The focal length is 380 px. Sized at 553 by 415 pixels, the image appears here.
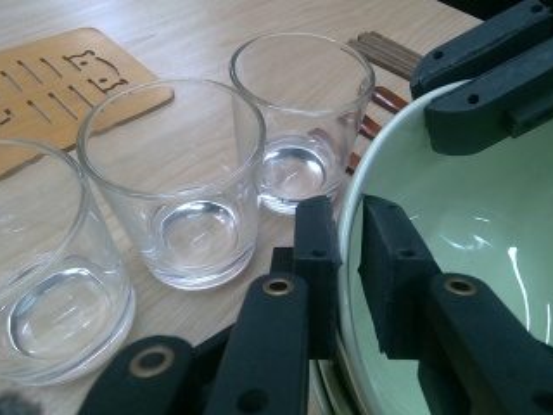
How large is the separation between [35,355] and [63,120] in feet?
0.573

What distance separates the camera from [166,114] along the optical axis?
186 mm

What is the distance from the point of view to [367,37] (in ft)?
1.210

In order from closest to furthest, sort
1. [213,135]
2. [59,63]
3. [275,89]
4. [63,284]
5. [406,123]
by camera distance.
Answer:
[406,123]
[63,284]
[213,135]
[275,89]
[59,63]

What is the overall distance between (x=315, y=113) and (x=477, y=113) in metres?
0.096

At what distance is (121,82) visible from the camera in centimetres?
31.1

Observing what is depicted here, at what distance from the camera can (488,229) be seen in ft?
0.519

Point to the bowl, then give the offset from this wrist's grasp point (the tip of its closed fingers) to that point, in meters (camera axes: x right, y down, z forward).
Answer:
(526, 241), offset (0.091, 0.008, 0.043)

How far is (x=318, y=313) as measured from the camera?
0.075m

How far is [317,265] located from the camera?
7.4 cm

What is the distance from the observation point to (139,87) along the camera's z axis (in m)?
0.172

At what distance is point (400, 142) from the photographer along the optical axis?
0.336 ft

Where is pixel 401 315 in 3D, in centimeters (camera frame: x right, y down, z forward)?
(2.5, 2.2, 7.3)

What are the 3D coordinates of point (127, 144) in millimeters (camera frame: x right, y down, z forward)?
(-69, -29, 179)

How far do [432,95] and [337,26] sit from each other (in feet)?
1.095

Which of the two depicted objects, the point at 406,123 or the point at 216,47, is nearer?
the point at 406,123

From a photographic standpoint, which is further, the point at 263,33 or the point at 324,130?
the point at 263,33
